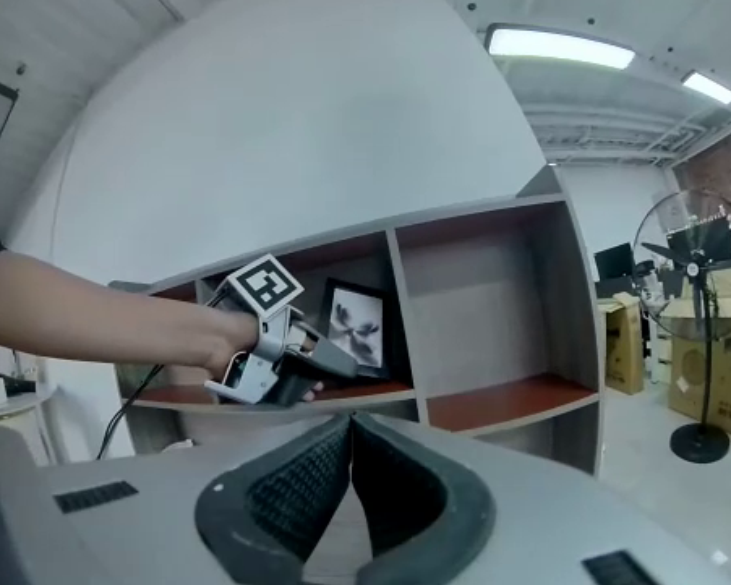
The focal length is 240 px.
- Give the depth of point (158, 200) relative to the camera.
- roughly 53.8 cm
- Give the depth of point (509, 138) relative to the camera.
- roughly 41.8 cm
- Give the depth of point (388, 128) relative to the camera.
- roughly 45.3 cm
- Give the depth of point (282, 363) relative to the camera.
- roughly 28.4 cm
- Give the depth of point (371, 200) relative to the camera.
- roughly 44.6 cm
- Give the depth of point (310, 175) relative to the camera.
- roughly 46.9 cm
